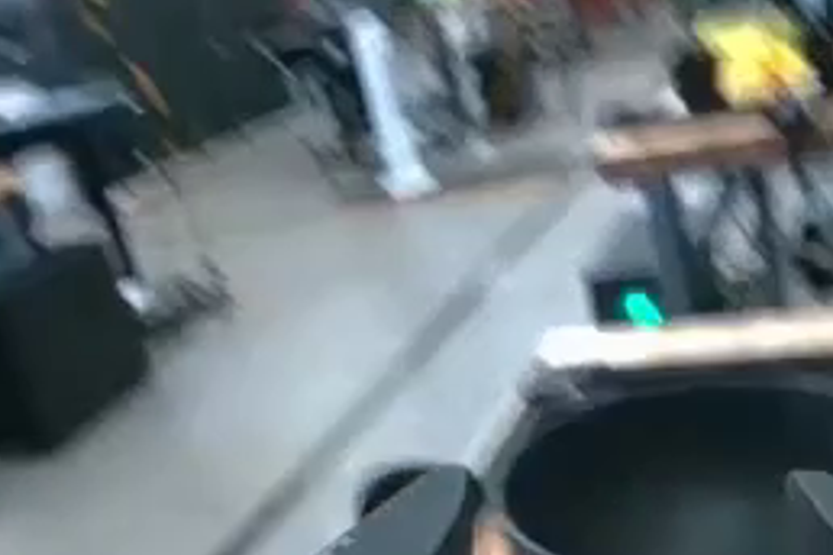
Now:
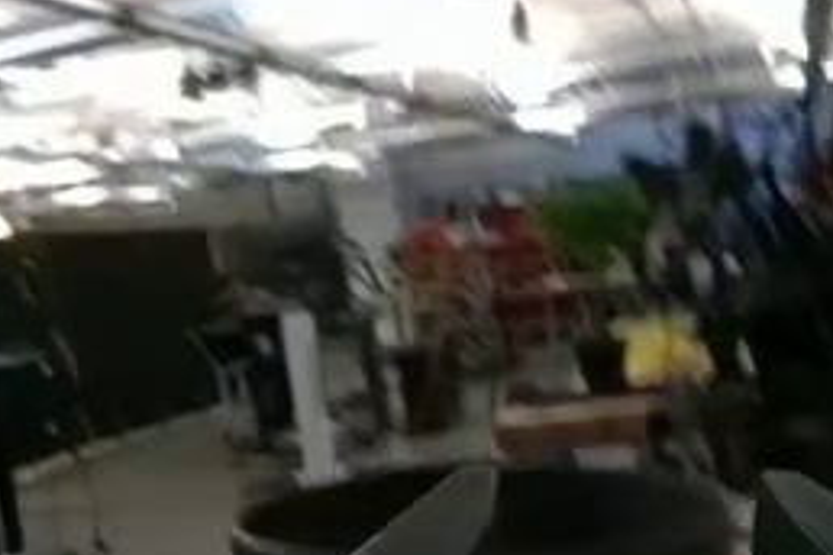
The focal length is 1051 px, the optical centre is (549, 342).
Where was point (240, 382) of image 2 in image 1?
[316, 93]
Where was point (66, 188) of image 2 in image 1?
out of view
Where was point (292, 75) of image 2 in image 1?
out of view
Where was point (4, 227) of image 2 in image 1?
out of view
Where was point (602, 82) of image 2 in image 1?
out of view
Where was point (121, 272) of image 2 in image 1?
out of view
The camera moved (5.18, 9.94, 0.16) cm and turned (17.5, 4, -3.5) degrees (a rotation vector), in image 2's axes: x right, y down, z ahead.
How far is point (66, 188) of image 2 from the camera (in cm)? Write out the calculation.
Match in image 1: out of view, so can't triangulate
Depth ~ 542.8 cm
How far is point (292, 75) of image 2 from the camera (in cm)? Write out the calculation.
Match in image 1: out of view, so can't triangulate
Depth ~ 588.8 cm
